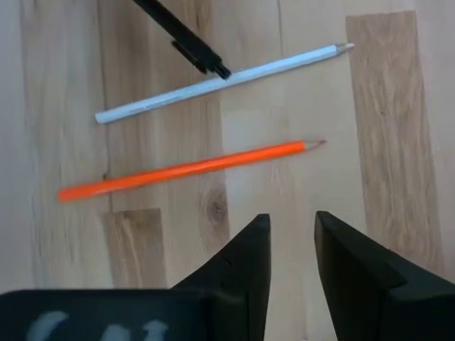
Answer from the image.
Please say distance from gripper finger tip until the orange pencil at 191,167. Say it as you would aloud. eleven centimetres
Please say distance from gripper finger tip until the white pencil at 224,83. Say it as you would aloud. thirteen centimetres
